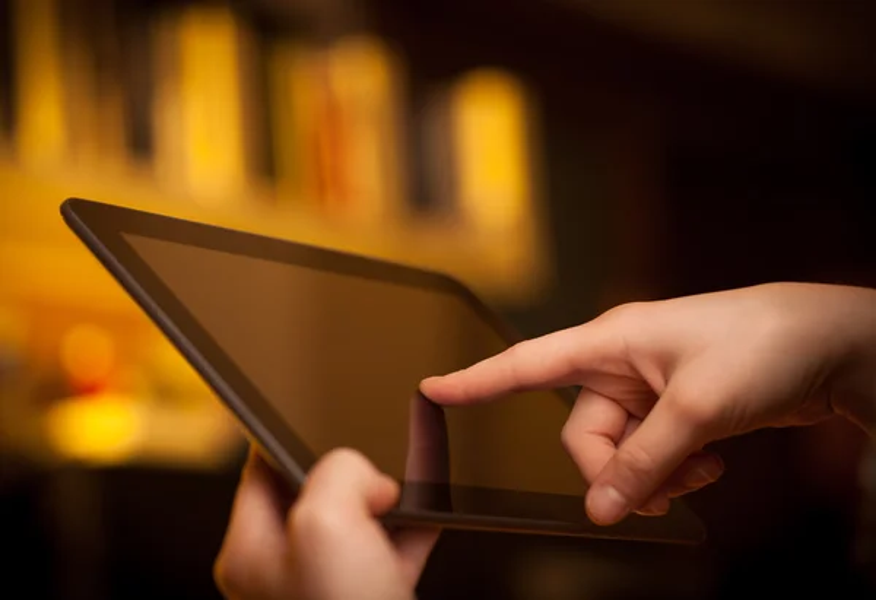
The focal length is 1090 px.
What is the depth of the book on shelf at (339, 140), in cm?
193.2
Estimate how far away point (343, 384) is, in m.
0.491
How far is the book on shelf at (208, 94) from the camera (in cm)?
169.7
